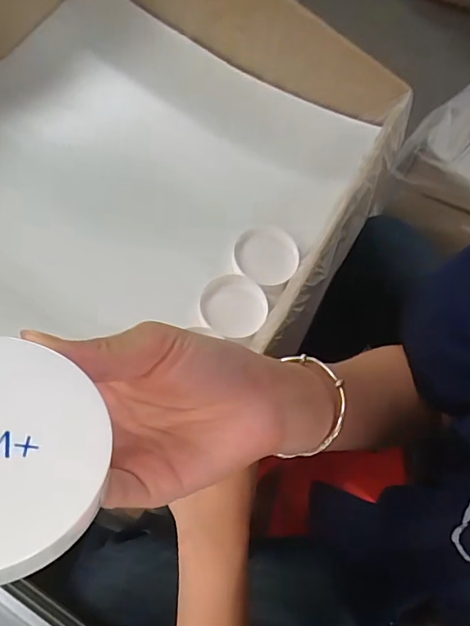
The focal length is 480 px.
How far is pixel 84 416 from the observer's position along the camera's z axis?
0.149 m

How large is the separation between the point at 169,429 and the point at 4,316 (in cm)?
36.1

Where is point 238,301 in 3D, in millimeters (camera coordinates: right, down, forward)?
(2, -3, 559)

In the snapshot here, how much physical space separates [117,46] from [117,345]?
2.019 feet

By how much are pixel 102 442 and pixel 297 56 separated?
0.619m

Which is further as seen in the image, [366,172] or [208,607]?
[366,172]

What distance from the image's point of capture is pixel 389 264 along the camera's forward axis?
0.808 metres

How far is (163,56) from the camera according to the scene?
0.690 m

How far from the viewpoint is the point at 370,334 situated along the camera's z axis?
0.845 meters

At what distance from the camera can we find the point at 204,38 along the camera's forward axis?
2.314 feet

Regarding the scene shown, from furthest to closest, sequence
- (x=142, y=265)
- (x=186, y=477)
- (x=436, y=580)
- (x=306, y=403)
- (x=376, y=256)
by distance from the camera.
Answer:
(x=376, y=256)
(x=142, y=265)
(x=436, y=580)
(x=306, y=403)
(x=186, y=477)

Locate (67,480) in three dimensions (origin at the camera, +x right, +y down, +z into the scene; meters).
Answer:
(-0.050, 0.052, 0.134)

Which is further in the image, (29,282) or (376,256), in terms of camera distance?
(376,256)

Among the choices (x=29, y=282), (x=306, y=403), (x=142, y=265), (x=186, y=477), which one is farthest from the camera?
(x=142, y=265)

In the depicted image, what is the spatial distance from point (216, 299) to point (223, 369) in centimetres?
34.5

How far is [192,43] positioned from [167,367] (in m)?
0.624

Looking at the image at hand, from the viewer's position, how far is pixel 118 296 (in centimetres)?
56.9

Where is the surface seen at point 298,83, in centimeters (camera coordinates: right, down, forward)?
(7.9, -27.7, 67.7)

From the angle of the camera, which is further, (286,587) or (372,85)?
(372,85)

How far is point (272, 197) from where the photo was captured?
0.643 metres

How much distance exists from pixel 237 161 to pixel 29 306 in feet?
1.063

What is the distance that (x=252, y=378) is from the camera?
0.727 feet

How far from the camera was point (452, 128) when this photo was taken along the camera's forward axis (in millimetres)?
957
